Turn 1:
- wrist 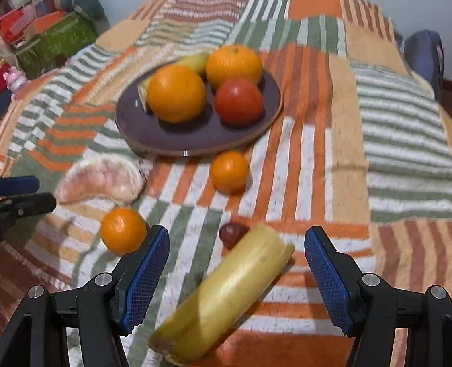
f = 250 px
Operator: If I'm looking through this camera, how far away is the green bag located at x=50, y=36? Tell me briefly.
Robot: 988 mm, roughly.
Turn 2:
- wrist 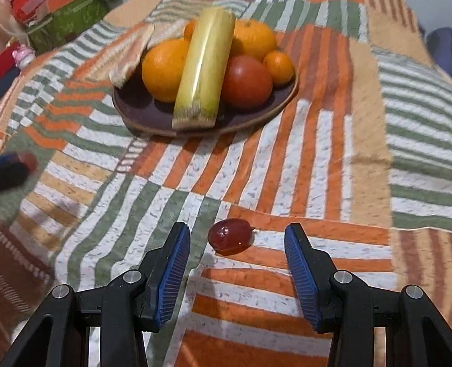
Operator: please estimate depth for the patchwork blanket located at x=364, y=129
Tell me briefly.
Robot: Roughly 188 mm.
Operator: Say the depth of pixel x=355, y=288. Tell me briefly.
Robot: Estimated at 70 mm.
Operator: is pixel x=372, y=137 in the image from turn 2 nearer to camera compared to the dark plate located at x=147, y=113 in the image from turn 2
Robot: Yes.
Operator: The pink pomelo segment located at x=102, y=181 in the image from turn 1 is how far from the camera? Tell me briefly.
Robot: 214 mm or so.
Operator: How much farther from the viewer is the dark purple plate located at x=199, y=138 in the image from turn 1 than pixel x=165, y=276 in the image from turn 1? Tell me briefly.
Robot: Looks like 78 mm.
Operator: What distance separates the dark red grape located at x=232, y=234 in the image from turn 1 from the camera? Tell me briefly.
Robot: Looks like 176 mm.
